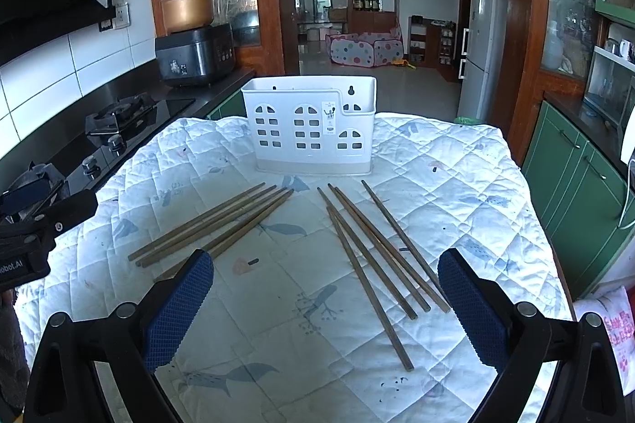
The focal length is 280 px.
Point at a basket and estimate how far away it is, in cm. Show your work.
Pixel: (310, 123)
Edges: (249, 125), (373, 125)
Apparent size = 373 - 249 = 124 px
Actual size ≈ 18.7 cm
Distance from the camera = focal length * actual size / apparent size = 280 * 18.7 / 124 = 42.2 cm
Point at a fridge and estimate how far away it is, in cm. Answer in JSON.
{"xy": [482, 49], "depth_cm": 164.9}
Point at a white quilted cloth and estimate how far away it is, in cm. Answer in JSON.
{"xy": [323, 376], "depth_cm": 20.2}
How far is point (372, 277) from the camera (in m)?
0.291
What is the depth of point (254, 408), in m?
0.174
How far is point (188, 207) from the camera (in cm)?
39.3
